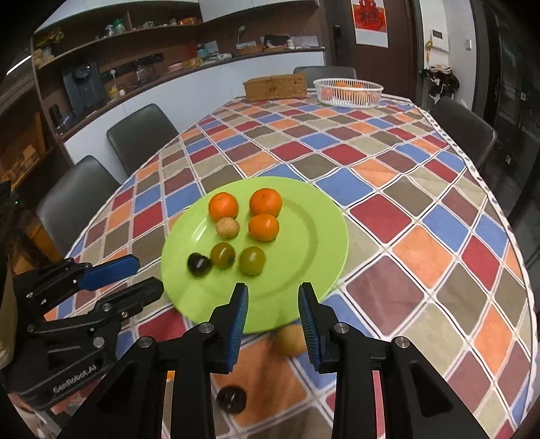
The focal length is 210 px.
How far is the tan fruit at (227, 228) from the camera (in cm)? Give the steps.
Physical size ~ 2.7 cm
Edges: (215, 228), (239, 228)
Size in pixels = 239 - 215 = 24 px
Depth = focal length * physical size / size in pixels = 210 * 2.7 / 24 = 23.6 cm
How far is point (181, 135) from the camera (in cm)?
59.2
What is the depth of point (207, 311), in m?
0.174
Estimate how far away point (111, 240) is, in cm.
29.3
